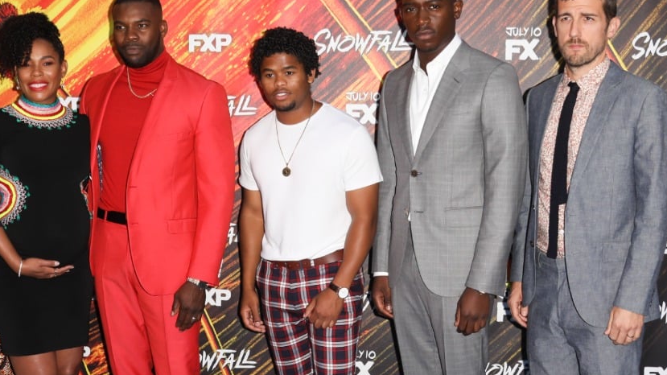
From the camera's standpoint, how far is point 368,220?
2675mm

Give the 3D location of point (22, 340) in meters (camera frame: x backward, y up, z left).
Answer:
(-2.52, -0.56, 1.14)

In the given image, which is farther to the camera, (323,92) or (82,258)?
(323,92)

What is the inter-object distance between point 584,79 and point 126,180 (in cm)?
172

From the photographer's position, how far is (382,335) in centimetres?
343

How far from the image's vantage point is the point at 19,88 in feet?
8.64

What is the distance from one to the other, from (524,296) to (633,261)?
1.34 ft

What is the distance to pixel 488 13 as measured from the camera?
3299 millimetres

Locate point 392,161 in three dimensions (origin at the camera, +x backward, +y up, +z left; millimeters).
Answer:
(-2741, 99, -223)

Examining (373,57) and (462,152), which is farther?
(373,57)

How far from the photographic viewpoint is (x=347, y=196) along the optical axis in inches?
106

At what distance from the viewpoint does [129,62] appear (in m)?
2.75

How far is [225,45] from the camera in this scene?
337cm

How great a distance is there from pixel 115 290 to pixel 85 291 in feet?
0.43

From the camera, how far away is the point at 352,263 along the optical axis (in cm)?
265

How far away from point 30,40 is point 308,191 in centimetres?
118

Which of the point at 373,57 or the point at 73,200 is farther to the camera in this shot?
the point at 373,57

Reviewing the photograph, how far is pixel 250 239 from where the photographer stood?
2.86 metres

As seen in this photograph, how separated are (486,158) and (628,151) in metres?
0.45

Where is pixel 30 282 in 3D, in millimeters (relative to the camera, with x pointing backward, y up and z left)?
(-2533, -350, 1113)

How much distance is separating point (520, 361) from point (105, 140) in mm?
2157
